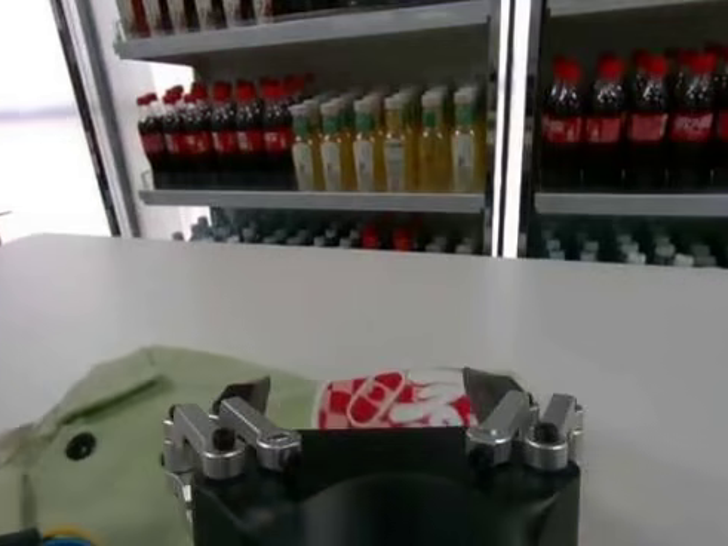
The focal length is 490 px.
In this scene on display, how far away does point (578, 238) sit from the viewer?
1133 millimetres

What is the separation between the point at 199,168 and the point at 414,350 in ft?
3.341

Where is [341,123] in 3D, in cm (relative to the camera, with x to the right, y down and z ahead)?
(-5.0, -32.9, 108.9)

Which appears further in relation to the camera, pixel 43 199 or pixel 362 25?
pixel 43 199

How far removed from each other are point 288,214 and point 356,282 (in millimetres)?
957

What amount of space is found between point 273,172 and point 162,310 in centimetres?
76.5

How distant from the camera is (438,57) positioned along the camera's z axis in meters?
1.256

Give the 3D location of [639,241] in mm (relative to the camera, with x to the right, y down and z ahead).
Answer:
(605, -70, 1082)

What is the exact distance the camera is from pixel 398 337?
0.389 m

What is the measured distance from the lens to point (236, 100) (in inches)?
45.97

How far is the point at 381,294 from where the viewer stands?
460 millimetres

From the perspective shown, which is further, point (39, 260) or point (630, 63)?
point (630, 63)

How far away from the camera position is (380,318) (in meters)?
0.419

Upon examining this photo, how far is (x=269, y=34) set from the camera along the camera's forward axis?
1.036 metres

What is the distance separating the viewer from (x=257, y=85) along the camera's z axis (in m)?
1.350

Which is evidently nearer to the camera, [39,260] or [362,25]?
[39,260]

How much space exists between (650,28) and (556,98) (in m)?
0.382

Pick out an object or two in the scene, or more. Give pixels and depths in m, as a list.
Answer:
- green fabric (100,429): 0.300 m
- graphic (396,401): 0.313 m
